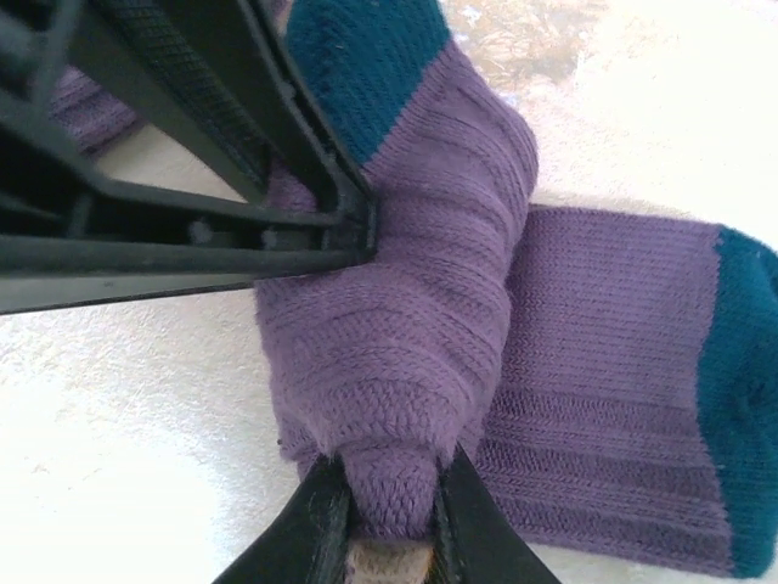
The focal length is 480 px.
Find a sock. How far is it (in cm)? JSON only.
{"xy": [630, 443], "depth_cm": 11.6}
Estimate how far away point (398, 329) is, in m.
0.08
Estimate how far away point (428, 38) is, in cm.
9.7
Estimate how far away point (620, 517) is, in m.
0.11
